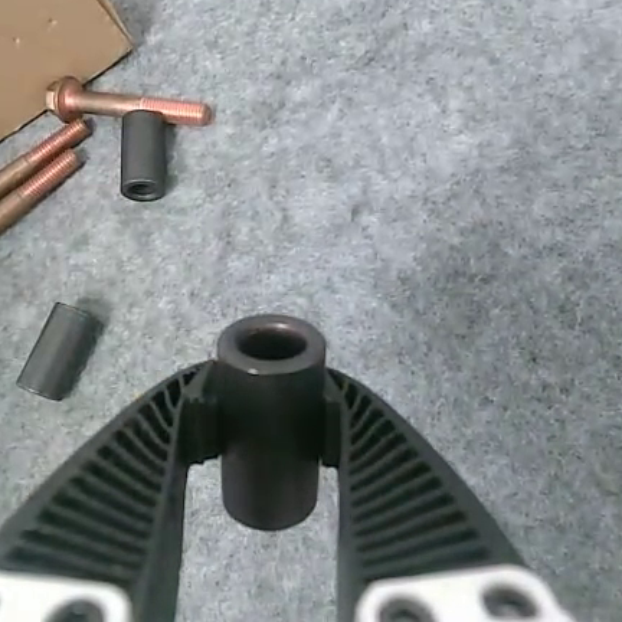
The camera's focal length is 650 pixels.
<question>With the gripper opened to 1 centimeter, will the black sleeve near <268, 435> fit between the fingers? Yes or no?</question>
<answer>No.</answer>
